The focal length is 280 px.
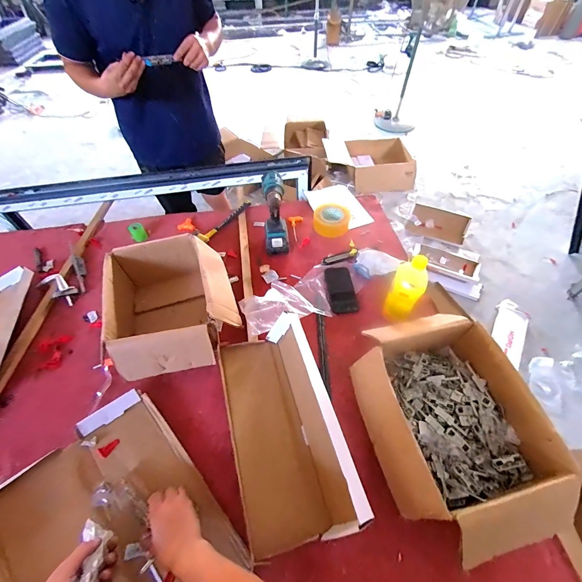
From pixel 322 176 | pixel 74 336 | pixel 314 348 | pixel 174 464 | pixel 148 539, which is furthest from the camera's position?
pixel 322 176

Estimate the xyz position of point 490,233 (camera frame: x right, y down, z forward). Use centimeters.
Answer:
(158.5, -45.8, 225.4)

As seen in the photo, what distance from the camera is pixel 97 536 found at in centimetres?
47.7

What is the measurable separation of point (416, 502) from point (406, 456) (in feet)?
0.215

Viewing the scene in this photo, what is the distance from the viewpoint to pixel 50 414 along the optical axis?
696mm

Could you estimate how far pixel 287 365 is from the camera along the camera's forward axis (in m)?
0.744

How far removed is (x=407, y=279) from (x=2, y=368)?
103.7 centimetres

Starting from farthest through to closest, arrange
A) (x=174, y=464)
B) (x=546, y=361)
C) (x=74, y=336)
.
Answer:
(x=546, y=361) > (x=74, y=336) > (x=174, y=464)

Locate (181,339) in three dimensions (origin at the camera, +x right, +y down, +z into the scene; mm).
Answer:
(-241, 107, 624)

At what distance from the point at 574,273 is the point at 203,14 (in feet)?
8.984

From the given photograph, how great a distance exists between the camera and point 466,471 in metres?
0.526

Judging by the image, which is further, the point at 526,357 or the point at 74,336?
the point at 526,357

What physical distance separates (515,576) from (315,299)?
0.660 metres

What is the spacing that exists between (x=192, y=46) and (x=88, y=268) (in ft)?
2.743

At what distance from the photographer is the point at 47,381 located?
0.755m

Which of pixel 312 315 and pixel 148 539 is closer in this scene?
pixel 148 539

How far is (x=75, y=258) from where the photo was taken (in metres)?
0.960

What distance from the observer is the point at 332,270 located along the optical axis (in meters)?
0.894

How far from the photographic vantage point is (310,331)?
77.5 cm

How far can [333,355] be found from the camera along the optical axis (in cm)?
74.9

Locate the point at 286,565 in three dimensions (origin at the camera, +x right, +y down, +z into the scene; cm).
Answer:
(-0.8, 48.8, 50.6)

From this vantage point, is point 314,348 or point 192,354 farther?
point 314,348

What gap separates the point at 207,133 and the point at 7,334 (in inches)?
43.68
